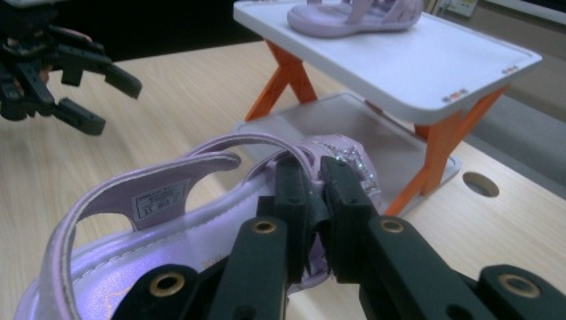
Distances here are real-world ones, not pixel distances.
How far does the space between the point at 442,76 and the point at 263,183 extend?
0.574 feet

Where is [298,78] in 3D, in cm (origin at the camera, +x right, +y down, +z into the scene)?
(2.4, -12.2, 43.4)

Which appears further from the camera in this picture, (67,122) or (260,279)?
(67,122)

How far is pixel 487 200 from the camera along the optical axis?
0.382 meters

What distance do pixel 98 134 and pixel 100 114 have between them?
5.81 inches

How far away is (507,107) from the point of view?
2.015 meters

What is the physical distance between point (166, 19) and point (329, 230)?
0.884 metres

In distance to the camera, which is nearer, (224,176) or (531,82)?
(224,176)

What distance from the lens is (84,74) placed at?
1.562 feet

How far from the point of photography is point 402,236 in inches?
2.64

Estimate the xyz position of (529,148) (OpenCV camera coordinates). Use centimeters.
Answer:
(144.4, -6.6, 168.5)

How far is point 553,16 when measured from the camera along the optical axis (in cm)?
105.7

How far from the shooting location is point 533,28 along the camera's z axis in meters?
1.157

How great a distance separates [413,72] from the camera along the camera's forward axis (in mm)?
231

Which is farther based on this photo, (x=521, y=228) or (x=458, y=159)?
(x=458, y=159)

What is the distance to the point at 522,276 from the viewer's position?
2.19 inches

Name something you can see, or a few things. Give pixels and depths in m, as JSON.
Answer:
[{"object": "sandal", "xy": [200, 220], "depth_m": 0.160}]

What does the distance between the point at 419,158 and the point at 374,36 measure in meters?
0.200
